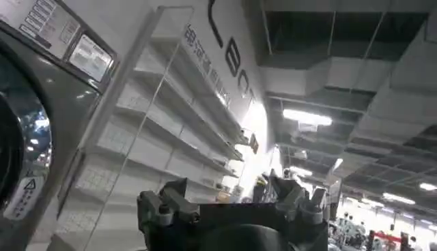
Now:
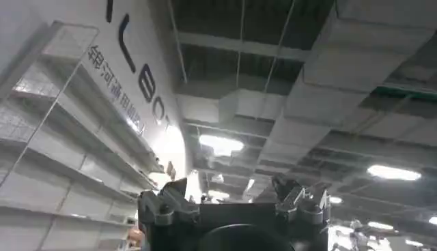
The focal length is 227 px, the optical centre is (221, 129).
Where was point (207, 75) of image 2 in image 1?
[294, 44]
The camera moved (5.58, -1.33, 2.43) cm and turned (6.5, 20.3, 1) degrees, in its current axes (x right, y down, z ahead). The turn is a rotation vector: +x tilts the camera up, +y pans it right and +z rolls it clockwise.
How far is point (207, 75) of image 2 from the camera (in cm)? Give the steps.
Same point in image 1: (294, 44)
Lens distortion: small
Without the rotation = (294, 44) rotated by (-6.5, -20.3, -1) degrees = (209, 75)
Shift in x = 209 − 207 = 2 px, too small to triangulate
Depth by eye ≈ 515.6 cm
